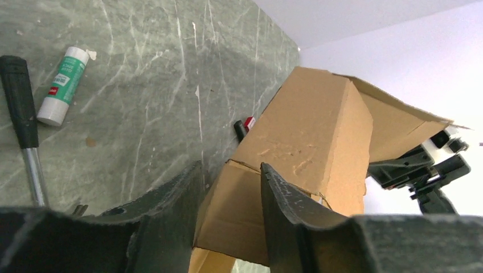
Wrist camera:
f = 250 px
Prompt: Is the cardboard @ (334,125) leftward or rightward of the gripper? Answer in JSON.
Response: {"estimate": "right"}

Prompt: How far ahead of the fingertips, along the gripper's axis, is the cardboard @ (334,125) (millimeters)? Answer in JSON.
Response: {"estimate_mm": 63}

